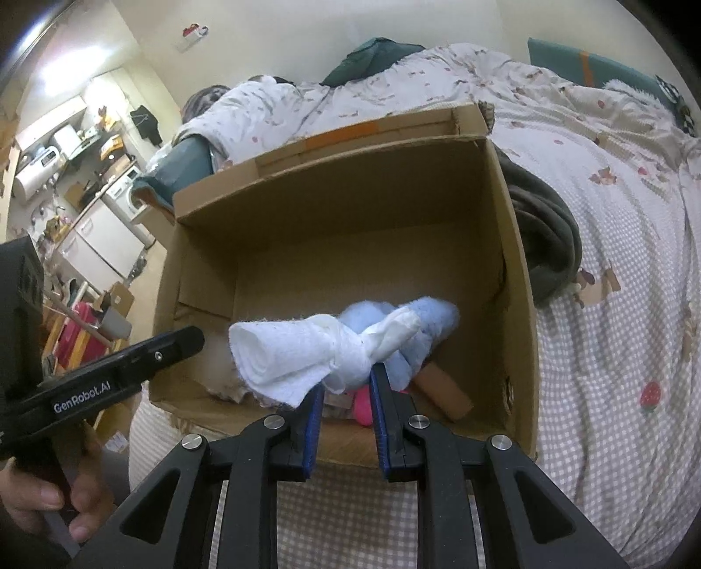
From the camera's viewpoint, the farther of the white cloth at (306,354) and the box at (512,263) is the box.
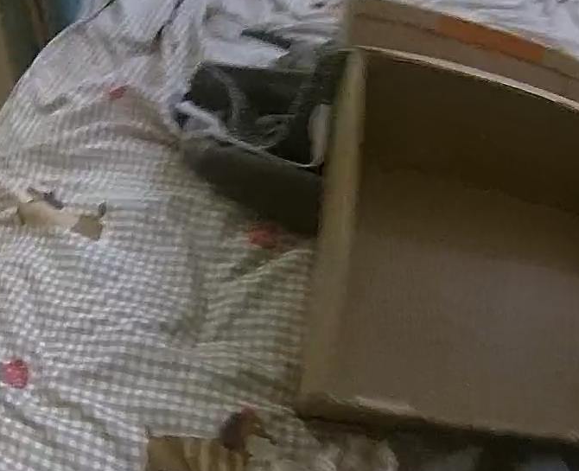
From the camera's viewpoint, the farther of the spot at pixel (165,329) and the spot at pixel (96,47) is the spot at pixel (96,47).
